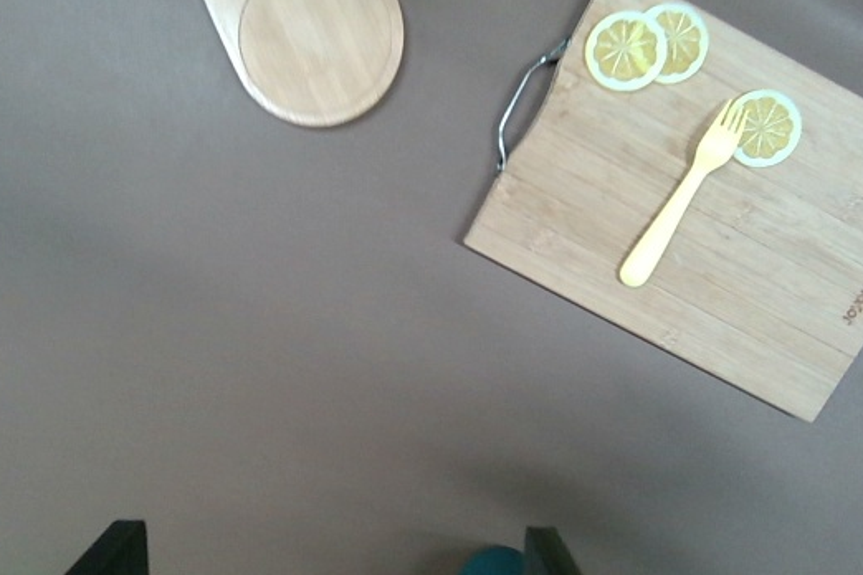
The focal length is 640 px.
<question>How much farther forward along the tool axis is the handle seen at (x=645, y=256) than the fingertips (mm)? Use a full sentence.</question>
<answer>Ignoring sideways offset, the handle seen at (x=645, y=256) is ahead of the fingertips along the gripper's pointing direction by 352 millimeters.</answer>
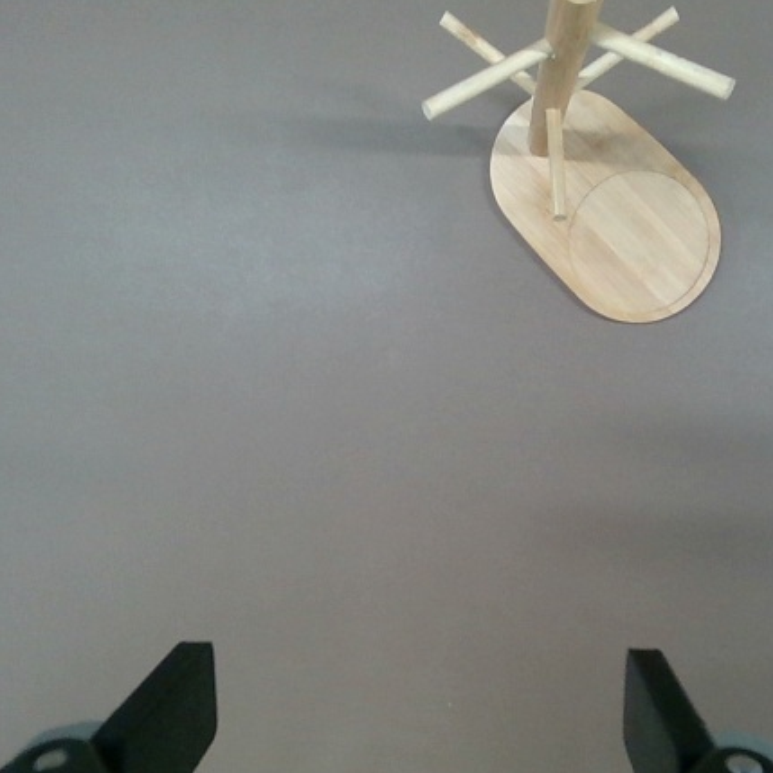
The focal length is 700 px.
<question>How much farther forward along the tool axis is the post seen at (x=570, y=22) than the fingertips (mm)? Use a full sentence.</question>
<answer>Ignoring sideways offset, the post seen at (x=570, y=22) is ahead of the fingertips along the gripper's pointing direction by 192 millimeters.</answer>
